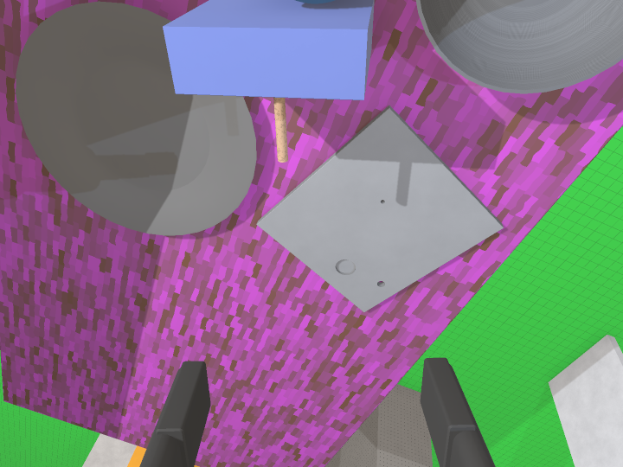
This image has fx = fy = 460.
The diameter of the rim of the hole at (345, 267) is 25 millimeters.
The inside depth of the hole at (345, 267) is 4 millimeters.
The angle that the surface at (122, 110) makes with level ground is 0 degrees.
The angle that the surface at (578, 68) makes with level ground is 67 degrees.
